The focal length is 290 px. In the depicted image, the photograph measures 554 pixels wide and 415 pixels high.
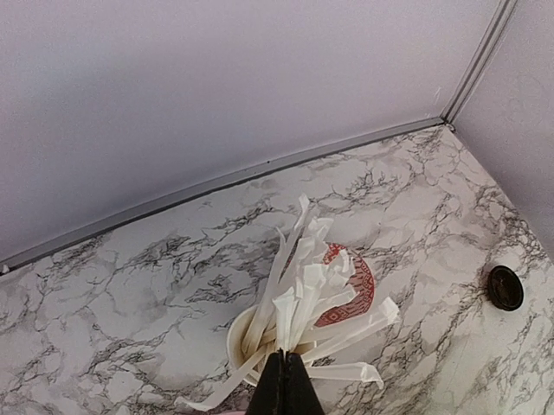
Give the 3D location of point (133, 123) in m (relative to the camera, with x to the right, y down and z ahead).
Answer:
(-0.199, -0.121, 0.344)

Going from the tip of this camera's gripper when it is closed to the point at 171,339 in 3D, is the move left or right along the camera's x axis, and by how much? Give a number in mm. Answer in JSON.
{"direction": "left", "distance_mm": 151}

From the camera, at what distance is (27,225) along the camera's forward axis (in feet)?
1.180

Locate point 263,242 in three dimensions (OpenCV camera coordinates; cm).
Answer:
(-2.9, 4.4, 44.4)

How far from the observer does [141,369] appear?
324 millimetres

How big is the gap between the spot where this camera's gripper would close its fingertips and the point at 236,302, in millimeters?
313

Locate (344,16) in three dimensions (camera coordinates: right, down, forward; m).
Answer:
(0.090, -0.282, 0.347)

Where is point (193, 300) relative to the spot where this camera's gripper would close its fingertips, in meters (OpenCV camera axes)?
(-0.126, 0.069, 0.293)

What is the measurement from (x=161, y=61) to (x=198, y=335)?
353 mm

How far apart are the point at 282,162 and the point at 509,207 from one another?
531mm

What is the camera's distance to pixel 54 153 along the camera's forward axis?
1.004 ft

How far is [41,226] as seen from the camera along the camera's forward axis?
0.382m

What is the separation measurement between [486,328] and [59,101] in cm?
70.7

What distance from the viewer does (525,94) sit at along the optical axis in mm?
476

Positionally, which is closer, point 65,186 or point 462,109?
point 65,186

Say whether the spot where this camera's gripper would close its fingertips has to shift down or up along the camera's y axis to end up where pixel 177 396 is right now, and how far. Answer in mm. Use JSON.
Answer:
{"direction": "down", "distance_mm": 185}

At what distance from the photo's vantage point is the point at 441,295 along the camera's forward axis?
417mm

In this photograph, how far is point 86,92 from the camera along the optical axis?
27.3 centimetres

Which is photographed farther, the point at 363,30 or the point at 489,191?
the point at 489,191

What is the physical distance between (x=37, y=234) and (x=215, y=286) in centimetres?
34.0

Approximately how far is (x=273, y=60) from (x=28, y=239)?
510mm

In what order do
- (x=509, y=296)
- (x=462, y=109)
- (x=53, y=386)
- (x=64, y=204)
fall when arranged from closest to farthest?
(x=53, y=386), (x=64, y=204), (x=509, y=296), (x=462, y=109)

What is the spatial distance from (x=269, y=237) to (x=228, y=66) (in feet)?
0.843

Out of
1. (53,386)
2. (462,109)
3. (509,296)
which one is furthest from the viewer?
(462,109)

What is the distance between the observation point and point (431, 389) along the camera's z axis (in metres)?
0.336

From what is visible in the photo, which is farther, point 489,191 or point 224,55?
point 489,191

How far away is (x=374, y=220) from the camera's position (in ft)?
1.582
